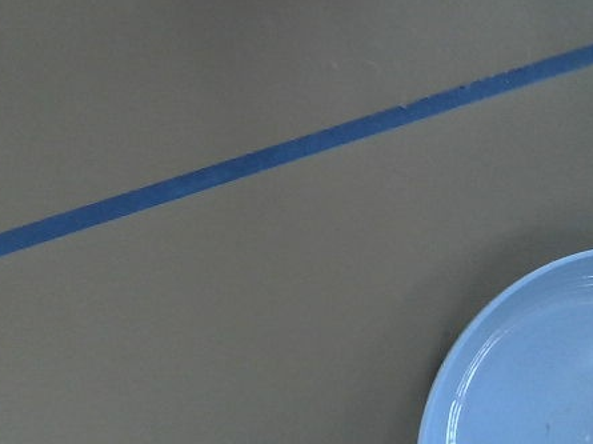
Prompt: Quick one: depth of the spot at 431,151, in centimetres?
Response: The camera is 30.0 cm from the spot at 431,151.

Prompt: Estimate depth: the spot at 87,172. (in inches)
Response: Looks like 11.1 in.

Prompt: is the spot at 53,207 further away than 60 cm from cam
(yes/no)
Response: No.

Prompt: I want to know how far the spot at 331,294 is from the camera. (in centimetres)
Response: Approximately 29.7 cm.

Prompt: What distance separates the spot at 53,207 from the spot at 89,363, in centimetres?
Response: About 7.2 cm.

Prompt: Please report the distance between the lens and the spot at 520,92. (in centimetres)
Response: About 30.4 cm.

